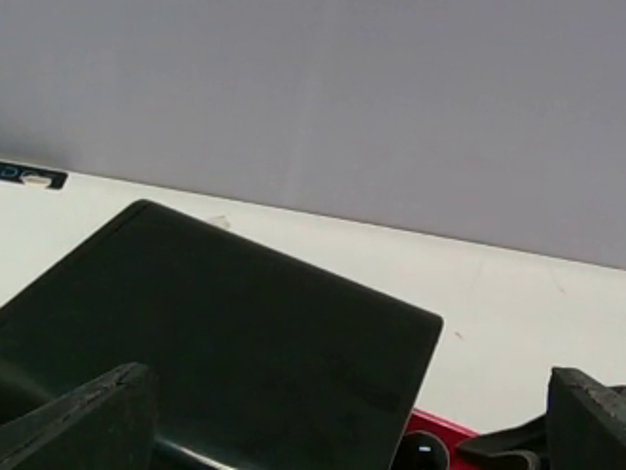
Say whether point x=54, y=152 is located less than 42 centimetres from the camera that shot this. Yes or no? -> No
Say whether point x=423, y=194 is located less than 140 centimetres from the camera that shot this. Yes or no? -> Yes
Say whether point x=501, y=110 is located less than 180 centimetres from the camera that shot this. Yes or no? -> Yes
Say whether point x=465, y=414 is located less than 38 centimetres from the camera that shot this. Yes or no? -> No
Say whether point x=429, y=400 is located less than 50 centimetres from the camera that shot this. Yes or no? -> No
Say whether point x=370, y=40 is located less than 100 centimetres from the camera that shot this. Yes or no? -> Yes
